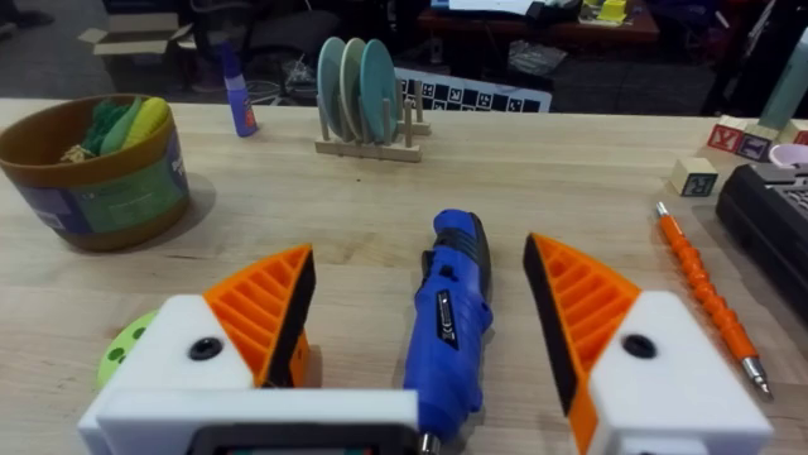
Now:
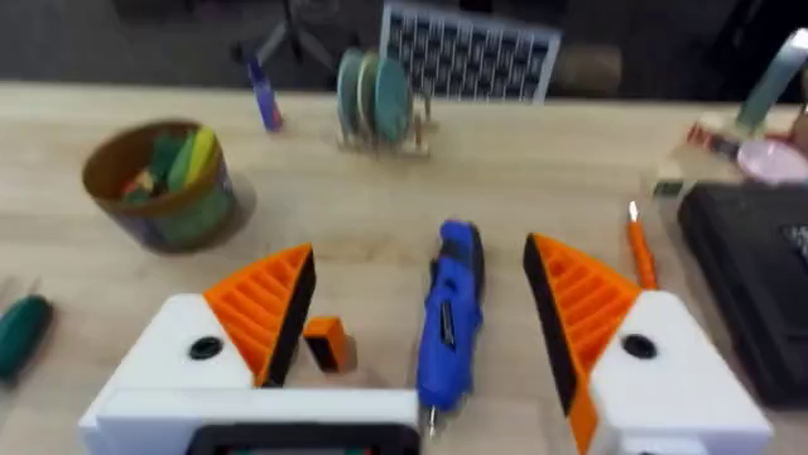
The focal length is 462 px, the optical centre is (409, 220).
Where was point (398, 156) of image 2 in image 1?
[385, 158]
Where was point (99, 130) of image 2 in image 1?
hidden
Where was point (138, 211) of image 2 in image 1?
[53, 176]
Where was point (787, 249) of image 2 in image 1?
out of view
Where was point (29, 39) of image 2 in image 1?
hidden
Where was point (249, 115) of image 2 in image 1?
[218, 122]
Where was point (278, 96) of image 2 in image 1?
[253, 105]
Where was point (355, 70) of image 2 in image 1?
[337, 51]
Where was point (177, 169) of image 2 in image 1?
[115, 133]
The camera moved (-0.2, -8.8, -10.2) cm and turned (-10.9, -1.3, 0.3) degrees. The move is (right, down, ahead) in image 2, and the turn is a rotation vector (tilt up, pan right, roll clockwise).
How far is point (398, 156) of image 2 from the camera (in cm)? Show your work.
Same point in image 1: (385, 158)
Lens distortion: small
Without the rotation = (385, 158) rotated by (10.9, 1.3, -0.3) degrees = (394, 65)
Disparity in y = 65 − 156 = -91 px
Pixels from centre = 65 − 220 = -155 px
Depth = (focal length × move down − pixels from centre × move ahead) ÷ disparity = (462 × (-8.8) − (-155) × (-10.2)) ÷ (-91) = (-4065.6 − 1581) ÷ (-91) = -5646.6 ÷ (-91) = 62.1 cm
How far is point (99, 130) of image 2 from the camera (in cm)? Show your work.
Same point in image 1: hidden, so can't triangulate
Estimated depth ≈ 68.1 cm
